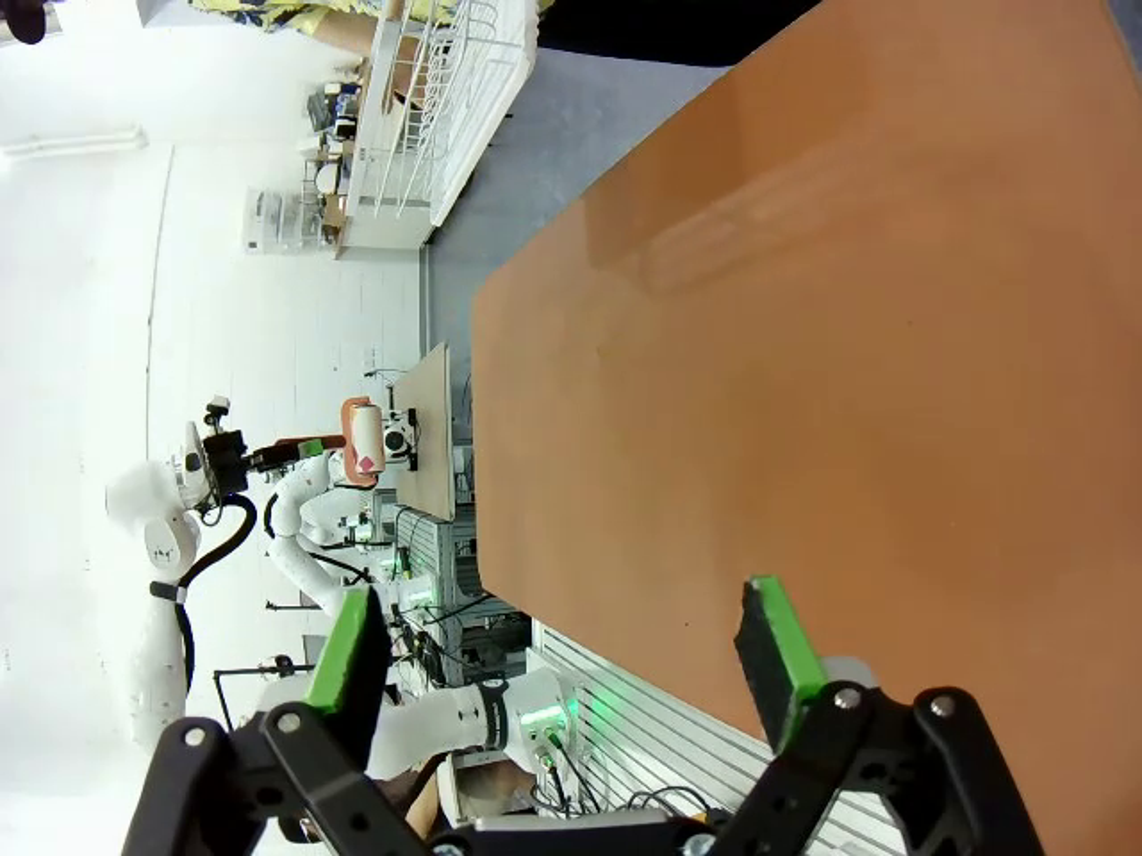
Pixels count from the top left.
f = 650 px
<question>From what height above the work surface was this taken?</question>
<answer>~350 millimetres</answer>
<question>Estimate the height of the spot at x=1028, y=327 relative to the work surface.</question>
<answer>~0 millimetres</answer>
